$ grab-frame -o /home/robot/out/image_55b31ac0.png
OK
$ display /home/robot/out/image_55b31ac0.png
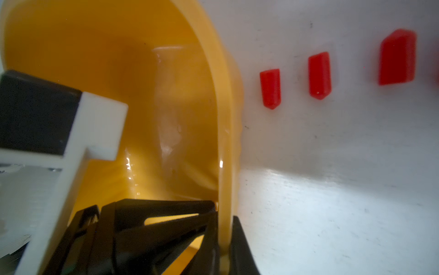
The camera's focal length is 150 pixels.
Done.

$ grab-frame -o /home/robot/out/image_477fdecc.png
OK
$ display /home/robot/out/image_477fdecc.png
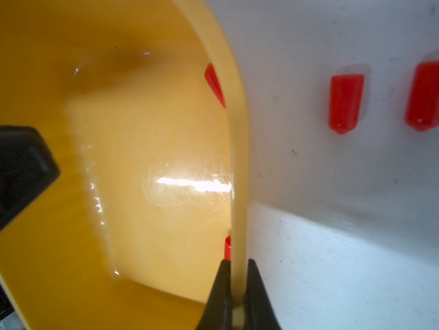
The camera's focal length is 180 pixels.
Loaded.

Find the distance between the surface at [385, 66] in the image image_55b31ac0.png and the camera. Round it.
Roughly 8 centimetres from the viewpoint.

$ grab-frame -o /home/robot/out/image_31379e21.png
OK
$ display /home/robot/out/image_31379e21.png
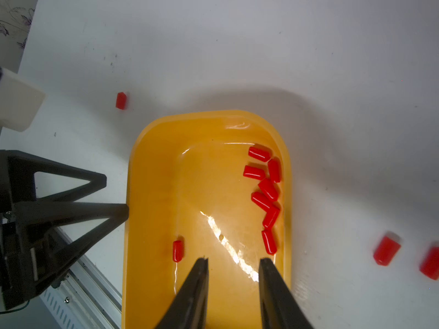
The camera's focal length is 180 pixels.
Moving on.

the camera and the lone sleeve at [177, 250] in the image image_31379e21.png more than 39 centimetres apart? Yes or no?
No

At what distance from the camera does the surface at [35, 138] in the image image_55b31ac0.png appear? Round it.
Roughly 6 centimetres from the viewpoint.

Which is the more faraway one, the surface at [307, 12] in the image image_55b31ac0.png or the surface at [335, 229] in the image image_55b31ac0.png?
The surface at [335, 229] in the image image_55b31ac0.png, it's more distant.

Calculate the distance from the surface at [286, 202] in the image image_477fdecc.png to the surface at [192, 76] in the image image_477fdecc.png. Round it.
roughly 9 centimetres

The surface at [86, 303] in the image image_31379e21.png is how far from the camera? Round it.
That's 30 centimetres.

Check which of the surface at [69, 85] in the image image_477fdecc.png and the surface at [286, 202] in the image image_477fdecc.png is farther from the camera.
The surface at [69, 85] in the image image_477fdecc.png sits farther back.

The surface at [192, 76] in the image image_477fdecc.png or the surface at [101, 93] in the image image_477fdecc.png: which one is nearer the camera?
The closer one is the surface at [192, 76] in the image image_477fdecc.png.

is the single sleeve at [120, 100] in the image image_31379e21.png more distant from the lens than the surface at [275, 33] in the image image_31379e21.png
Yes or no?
Yes

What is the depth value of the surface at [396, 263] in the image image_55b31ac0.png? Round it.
11 centimetres.

